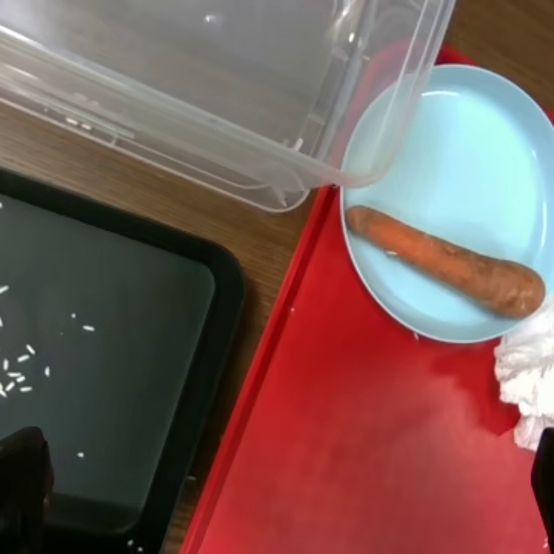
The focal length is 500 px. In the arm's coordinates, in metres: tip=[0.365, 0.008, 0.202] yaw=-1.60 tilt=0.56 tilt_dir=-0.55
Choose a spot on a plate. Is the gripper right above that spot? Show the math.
Plate: at (474, 185)
Where the gripper would land: (188, 340)
Offset right in the picture ≈ 0.196 m
Offset up in the picture ≈ 0.106 m
Picture right, in the arm's axes = (cos(yaw), sin(yaw)) = (cos(-1.60), sin(-1.60)) = (-0.029, -1.000)
Picture up, in the arm's axes = (-sin(yaw), cos(yaw)) = (1.000, -0.029)
Move = offset right × picture right + offset up × picture up = 0.196 × (-0.029, -1.000) + 0.106 × (1.000, -0.029) = (0.100, -0.199) m
Target = tip + move = (0.365, 0.008) + (0.100, -0.199) = (0.465, -0.191) m
Distance to move = √(0.100² + (-0.199)²) = 0.223 m
Lined up (within 0.02 m)? 0.223 ≥ 0.02, so no
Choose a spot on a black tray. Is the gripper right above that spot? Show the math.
Black tray: at (88, 262)
Where the gripper would land: (188, 340)
Offset right in the picture ≈ -0.056 m
Offset up in the picture ≈ 0.044 m
Picture right, in the arm's axes = (cos(yaw), sin(yaw)) = (cos(-1.60), sin(-1.60)) = (-0.029, -1.000)
Picture up, in the arm's axes = (-sin(yaw), cos(yaw)) = (1.000, -0.029)
Move = offset right × picture right + offset up × picture up = -0.056 × (-0.029, -1.000) + 0.044 × (1.000, -0.029) = (0.046, 0.055) m
Target = tip + move = (0.365, 0.008) + (0.046, 0.055) = (0.411, 0.063) m
Distance to move = √(0.046² + 0.055²) = 0.072 m
Lined up (within 0.02 m)? 0.072 ≥ 0.02, so no
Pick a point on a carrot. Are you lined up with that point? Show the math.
Carrot: at (502, 285)
Where the gripper would land: (188, 340)
Offset right in the picture ≈ 0.194 m
Offset up in the picture ≈ 0.035 m
Picture right, in the arm's axes = (cos(yaw), sin(yaw)) = (cos(-1.60), sin(-1.60)) = (-0.029, -1.000)
Picture up, in the arm's axes = (-sin(yaw), cos(yaw)) = (1.000, -0.029)
Move = offset right × picture right + offset up × picture up = 0.194 × (-0.029, -1.000) + 0.035 × (1.000, -0.029) = (0.029, -0.195) m
Target = tip + move = (0.365, 0.008) + (0.029, -0.195) = (0.394, -0.187) m
Distance to move = √(0.029² + (-0.195)²) = 0.197 m
Lined up (within 0.02 m)? 0.197 ≥ 0.02, so no
